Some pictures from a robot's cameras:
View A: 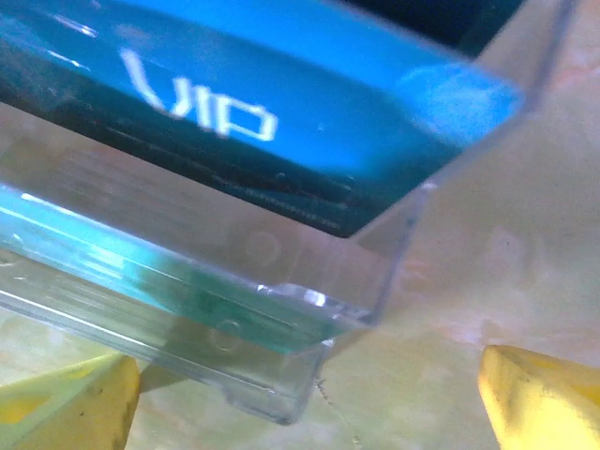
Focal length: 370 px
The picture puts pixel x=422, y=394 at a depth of 0.105m.
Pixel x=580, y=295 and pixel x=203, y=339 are 0.117m apart.
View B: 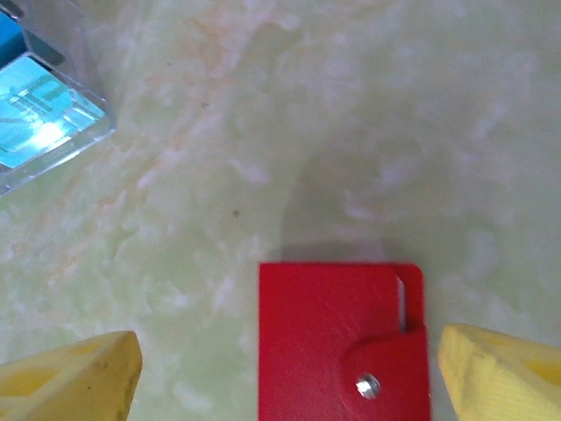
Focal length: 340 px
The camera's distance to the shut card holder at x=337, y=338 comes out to 0.164m.
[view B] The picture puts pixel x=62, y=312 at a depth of 0.228m.
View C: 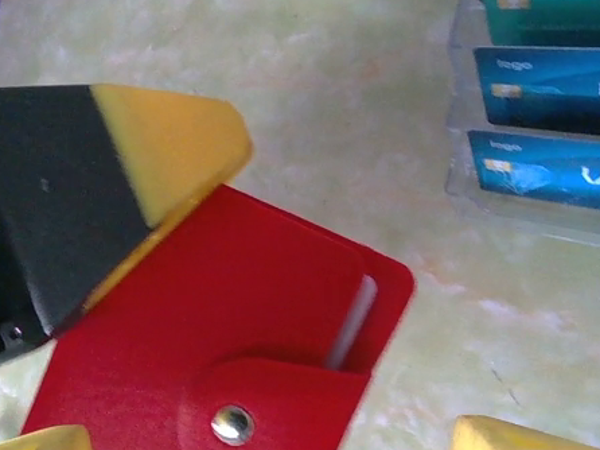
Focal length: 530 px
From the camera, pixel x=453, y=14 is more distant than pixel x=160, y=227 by 0.173m.
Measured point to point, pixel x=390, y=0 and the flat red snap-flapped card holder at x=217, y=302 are 0.242m apart.
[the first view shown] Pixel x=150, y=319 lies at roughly 0.098m from the camera.
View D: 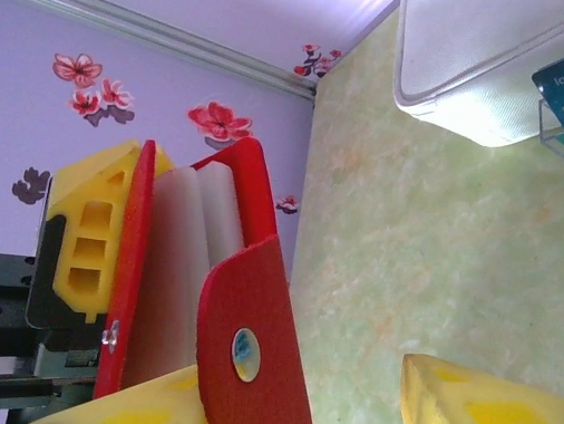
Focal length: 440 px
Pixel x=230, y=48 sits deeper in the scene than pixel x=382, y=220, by 0.292m.
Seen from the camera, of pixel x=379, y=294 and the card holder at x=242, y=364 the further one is pixel x=379, y=294.
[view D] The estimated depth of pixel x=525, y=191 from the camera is 0.323m.
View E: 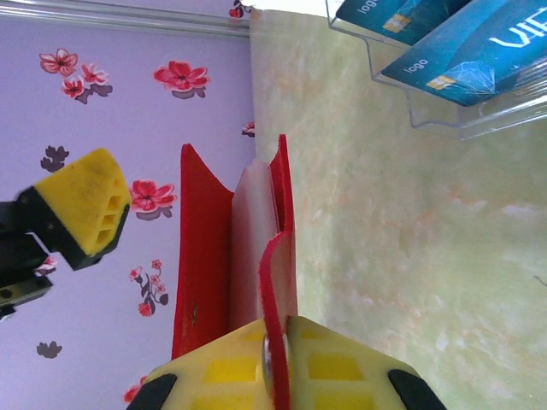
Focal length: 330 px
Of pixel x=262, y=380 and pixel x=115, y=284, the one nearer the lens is pixel x=262, y=380.
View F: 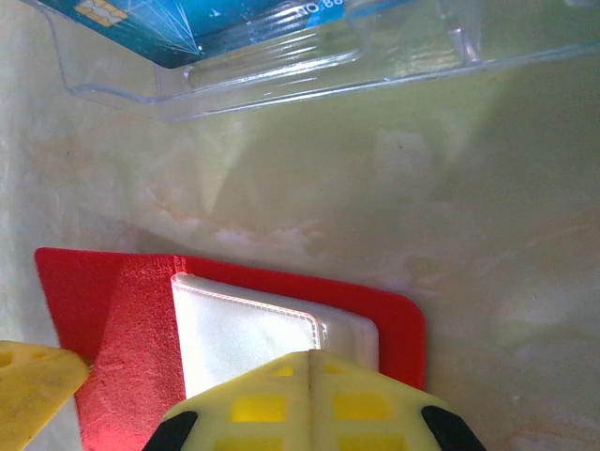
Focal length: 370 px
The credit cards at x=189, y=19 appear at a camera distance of 0.088m.
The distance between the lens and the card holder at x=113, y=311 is 0.159m.
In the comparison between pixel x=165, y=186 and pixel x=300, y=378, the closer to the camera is pixel x=300, y=378.
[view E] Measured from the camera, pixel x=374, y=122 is 0.260m away.
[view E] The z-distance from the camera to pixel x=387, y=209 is 0.247m.
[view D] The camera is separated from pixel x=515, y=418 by 0.068m.
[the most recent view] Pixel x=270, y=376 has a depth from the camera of 0.076m.
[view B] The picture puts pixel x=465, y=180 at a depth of 0.170m.
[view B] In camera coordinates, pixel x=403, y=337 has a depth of 0.155m.
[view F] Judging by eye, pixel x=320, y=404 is 0.065m from the camera.
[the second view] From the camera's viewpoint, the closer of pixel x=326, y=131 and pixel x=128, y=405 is pixel x=128, y=405.
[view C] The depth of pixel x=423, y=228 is 0.281m.
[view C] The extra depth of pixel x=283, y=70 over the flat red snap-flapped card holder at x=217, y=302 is 0.202m.
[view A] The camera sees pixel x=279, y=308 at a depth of 0.101m.
